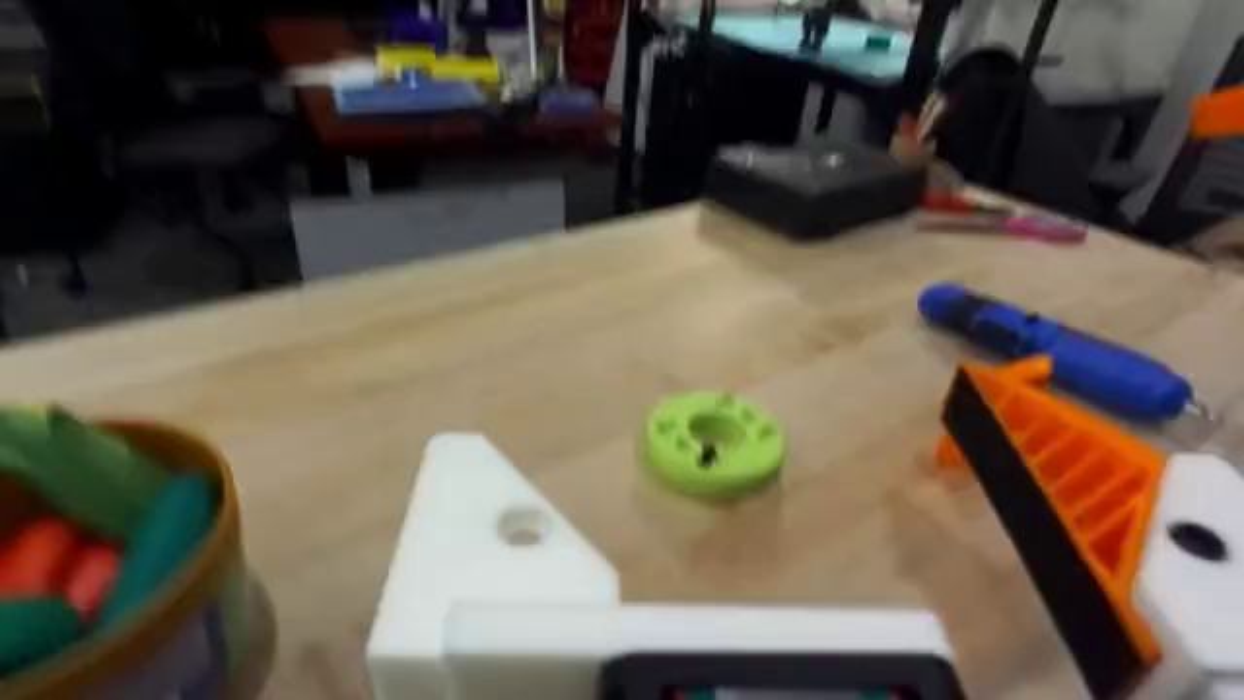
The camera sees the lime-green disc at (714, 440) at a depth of 46 cm.
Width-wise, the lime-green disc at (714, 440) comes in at 9 cm.
